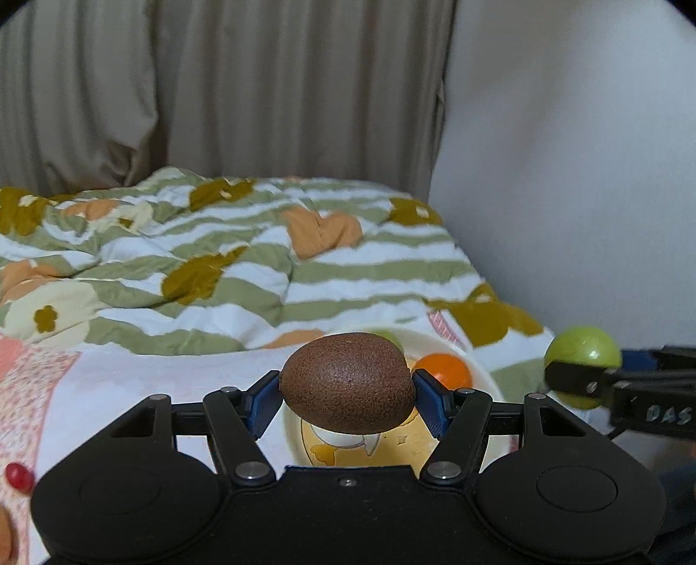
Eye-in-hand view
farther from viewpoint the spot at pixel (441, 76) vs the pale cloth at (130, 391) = spot at pixel (441, 76)
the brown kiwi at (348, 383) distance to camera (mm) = 128
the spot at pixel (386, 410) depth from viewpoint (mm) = 128
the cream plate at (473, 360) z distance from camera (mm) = 305
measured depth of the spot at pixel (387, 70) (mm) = 1045
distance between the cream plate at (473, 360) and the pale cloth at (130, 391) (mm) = 343
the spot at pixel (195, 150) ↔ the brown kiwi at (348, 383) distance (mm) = 1308
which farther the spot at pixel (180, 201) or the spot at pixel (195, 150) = spot at pixel (195, 150)
